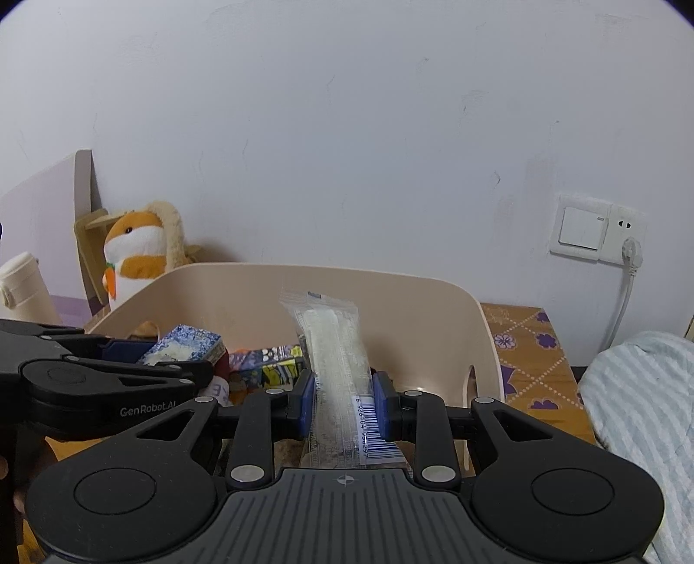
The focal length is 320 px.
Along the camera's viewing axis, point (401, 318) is 11 in out.
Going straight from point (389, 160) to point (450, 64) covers 6 in.
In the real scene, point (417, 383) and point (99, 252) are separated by 23 in, point to point.
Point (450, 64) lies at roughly 11 in from the camera.
